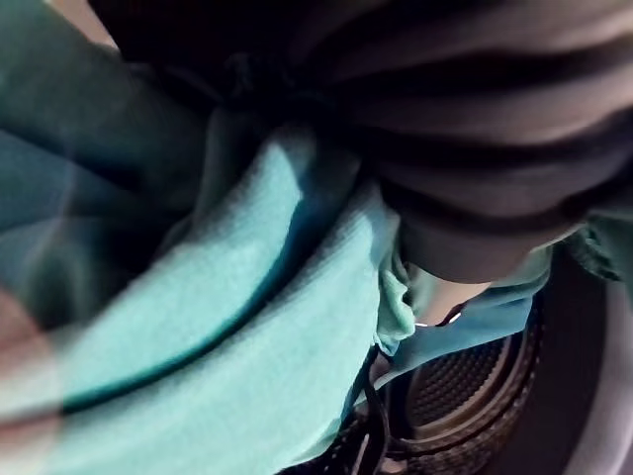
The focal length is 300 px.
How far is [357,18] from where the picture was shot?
0.048 meters

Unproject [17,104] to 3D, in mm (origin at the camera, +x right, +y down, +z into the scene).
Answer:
(-75, -35, 72)

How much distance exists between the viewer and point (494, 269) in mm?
79

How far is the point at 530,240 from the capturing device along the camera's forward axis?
72 millimetres

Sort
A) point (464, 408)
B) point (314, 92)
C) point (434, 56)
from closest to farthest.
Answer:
point (434, 56) → point (314, 92) → point (464, 408)

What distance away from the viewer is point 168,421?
0.064m

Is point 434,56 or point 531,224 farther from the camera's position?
point 531,224

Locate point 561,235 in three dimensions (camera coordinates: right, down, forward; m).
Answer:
(0.056, -0.003, 0.071)

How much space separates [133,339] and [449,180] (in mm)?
72

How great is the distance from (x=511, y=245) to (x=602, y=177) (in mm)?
22

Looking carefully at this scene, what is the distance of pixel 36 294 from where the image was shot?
0.209 ft

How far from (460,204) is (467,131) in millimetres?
18

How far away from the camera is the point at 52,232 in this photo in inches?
2.71

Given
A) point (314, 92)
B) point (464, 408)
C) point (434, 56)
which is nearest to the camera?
point (434, 56)

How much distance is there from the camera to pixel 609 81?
0.143 feet

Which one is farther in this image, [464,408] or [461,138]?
[464,408]

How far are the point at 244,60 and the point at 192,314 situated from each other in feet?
0.195

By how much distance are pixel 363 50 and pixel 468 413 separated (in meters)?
0.718

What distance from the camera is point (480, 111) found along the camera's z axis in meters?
0.049

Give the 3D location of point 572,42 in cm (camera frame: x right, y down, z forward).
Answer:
(3.5, -2.9, 4.2)

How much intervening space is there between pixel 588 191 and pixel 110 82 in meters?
0.120

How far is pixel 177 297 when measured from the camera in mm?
62
